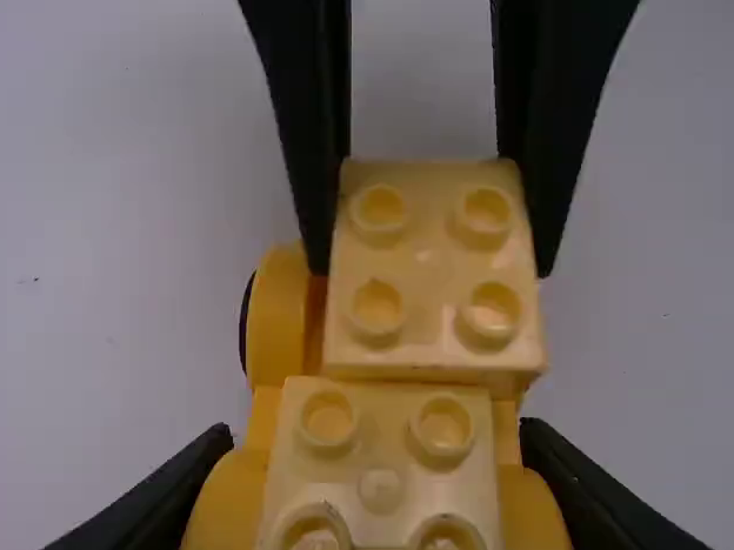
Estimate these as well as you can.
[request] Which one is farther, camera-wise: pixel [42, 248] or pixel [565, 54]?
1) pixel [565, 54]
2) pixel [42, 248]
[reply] 2
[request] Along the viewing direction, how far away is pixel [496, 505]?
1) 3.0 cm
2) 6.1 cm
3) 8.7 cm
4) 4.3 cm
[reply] 2
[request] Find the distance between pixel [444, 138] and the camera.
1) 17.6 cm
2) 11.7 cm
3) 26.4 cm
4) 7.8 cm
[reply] 1
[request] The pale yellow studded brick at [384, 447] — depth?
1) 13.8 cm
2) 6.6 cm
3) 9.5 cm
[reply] 2
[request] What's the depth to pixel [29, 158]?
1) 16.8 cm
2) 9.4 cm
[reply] 1
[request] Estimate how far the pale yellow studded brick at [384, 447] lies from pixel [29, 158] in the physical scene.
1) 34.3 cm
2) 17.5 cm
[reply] 2
